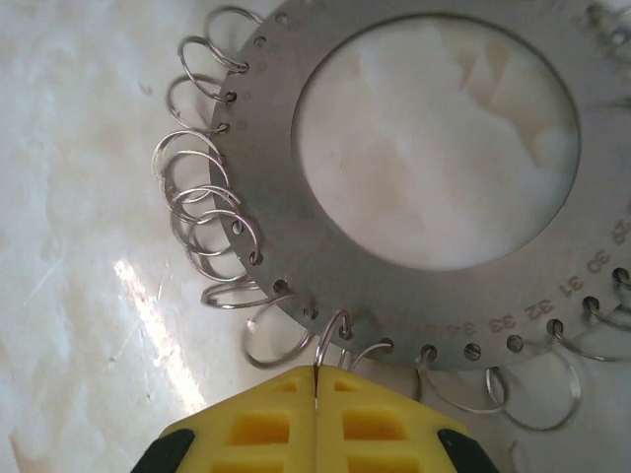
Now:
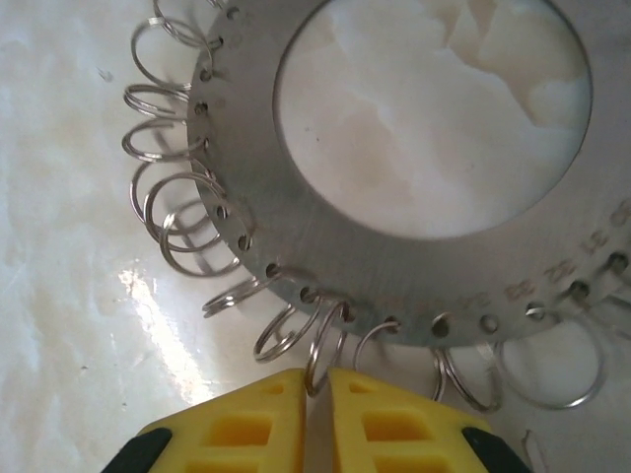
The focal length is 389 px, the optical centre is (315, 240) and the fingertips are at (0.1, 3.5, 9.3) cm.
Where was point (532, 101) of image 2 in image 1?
[536, 145]
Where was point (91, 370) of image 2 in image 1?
[118, 362]
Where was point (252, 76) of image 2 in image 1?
[274, 102]
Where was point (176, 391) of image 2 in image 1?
[197, 387]
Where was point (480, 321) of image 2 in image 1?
[465, 349]
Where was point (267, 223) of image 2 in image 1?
[278, 241]
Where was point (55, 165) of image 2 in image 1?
[93, 169]
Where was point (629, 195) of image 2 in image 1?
[605, 247]
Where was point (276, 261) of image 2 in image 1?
[284, 278]
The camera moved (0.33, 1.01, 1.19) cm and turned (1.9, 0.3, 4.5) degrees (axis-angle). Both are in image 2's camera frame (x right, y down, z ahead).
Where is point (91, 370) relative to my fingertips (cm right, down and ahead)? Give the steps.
In image 1: (118, 362)
Lens distortion: small
Without the rotation = (118, 362) rotated by (-1.9, -0.3, -4.5) degrees = (124, 392)
Disparity in x = 124 - 91 = 33 px
Pixels from centre = 124 - 315 = -191 px
Depth = (focal length * move right - pixels from centre * move ahead) / disparity = (389 * 0.33 - (-191) * 1.19) / 33 = (128.37 - (-227.29)) / 33 = 355.66 / 33 = 10.8 cm
Right of the camera = (x - centre x) * depth / focal length = (91 - 315) * 10.8 / 389 = -6.2 cm
Down from the camera = (y - centre y) * depth / focal length = (370 - 240) * 10.8 / 389 = 3.6 cm
Offset = (right, down, depth) - fingertips = (-6.2, 3.6, 10.8) - (0.1, 3.5, 9.3) = (-6.3, 0.1, 1.5) cm
Would closing now pinch that exact spot? no
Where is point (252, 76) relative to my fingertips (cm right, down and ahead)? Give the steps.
In image 1: (274, 102)
Lens distortion: small
Without the rotation = (274, 102) rotated by (-1.9, -0.3, -4.5) degrees = (262, 120)
Disparity in y = 120 - 76 = 44 px
Pixels from centre = 120 - 240 = -120 px
Depth = (focal length * move down - pixels from centre * move ahead) / disparity = (389 * 1.01 - (-120) * 1.19) / 44 = (392.89 - (-142.8)) / 44 = 535.69 / 44 = 12.2 cm
Right of the camera = (x - centre x) * depth / focal length = (252 - 315) * 12.2 / 389 = -2.0 cm
Down from the camera = (y - centre y) * depth / focal length = (76 - 240) * 12.2 / 389 = -5.1 cm
Offset = (right, down, depth) - fingertips = (-2.0, -5.1, 12.2) - (0.1, 3.5, 9.3) = (-2.1, -8.6, 2.9) cm
Would closing now pinch that exact spot? no
